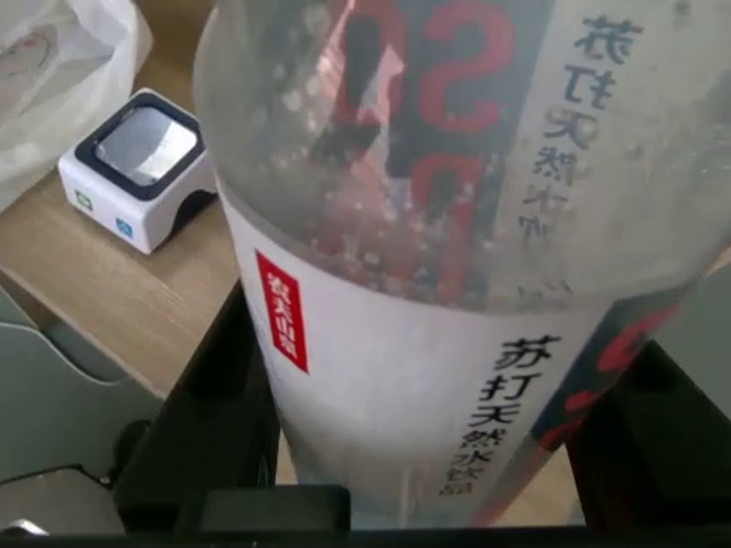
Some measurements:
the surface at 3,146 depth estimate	46.4 cm.
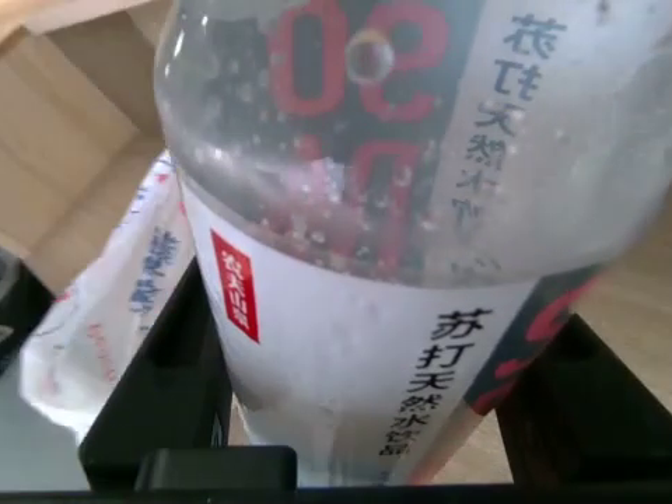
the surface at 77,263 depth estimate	72.2 cm.
